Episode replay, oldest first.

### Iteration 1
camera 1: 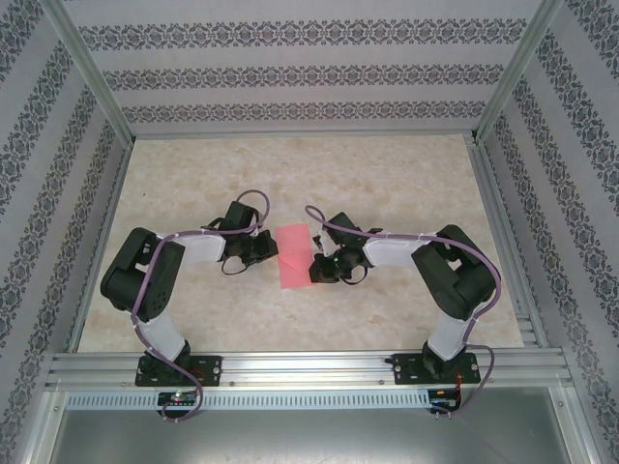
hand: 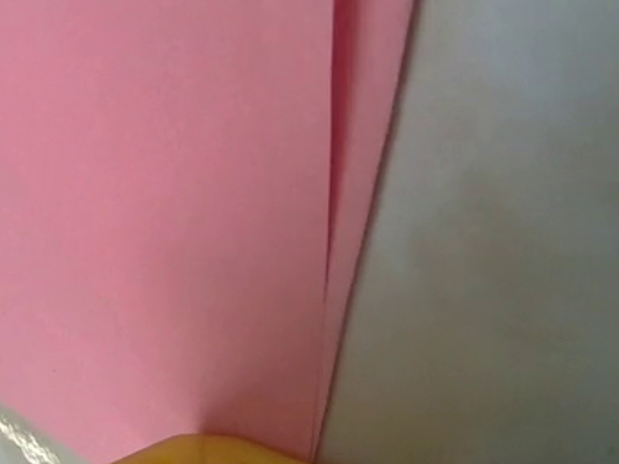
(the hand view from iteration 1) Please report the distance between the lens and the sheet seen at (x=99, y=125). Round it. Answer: 8 centimetres
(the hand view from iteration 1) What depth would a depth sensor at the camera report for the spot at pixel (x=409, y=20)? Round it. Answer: 6 centimetres

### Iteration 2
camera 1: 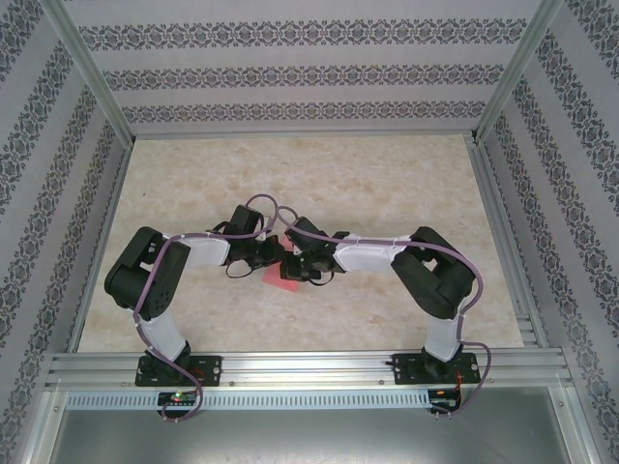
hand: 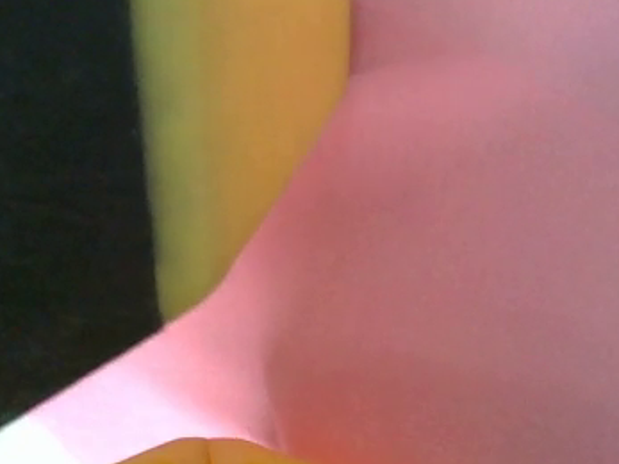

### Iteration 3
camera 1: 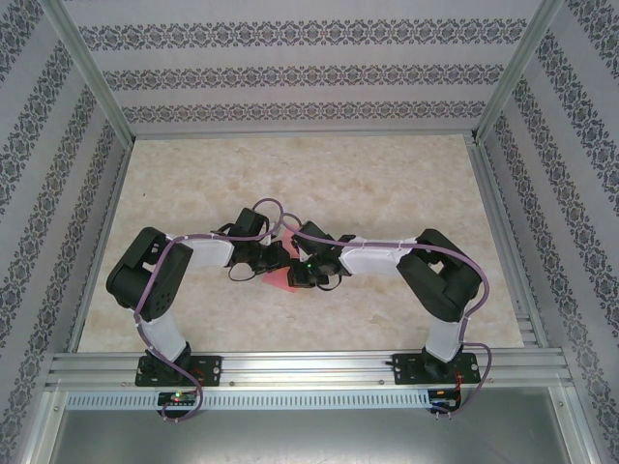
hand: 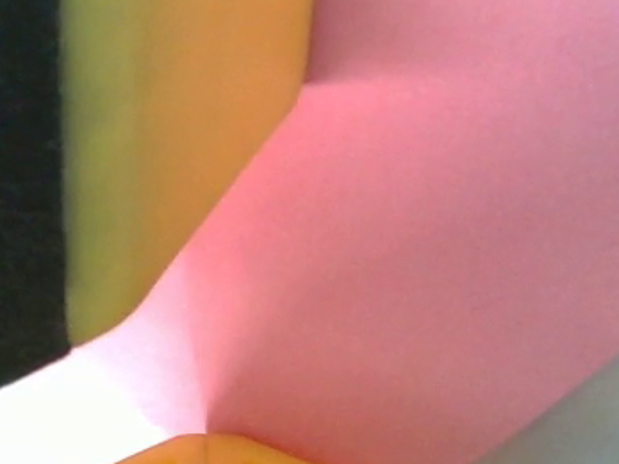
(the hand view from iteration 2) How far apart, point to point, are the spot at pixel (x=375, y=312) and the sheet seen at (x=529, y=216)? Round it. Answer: 2 centimetres
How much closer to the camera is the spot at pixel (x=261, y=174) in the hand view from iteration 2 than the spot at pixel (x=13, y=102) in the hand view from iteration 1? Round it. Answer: 2 centimetres
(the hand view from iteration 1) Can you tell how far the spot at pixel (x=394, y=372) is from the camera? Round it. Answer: 7 centimetres
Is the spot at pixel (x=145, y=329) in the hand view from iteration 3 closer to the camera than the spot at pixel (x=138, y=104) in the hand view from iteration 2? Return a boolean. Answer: false
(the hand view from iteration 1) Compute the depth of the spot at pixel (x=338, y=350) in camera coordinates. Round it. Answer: 8 centimetres
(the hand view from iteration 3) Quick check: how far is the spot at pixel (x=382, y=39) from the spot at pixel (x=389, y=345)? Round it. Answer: 3 centimetres
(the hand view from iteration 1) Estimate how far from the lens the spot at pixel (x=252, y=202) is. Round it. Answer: 7 centimetres
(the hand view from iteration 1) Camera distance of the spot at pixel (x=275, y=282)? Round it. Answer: 7 centimetres
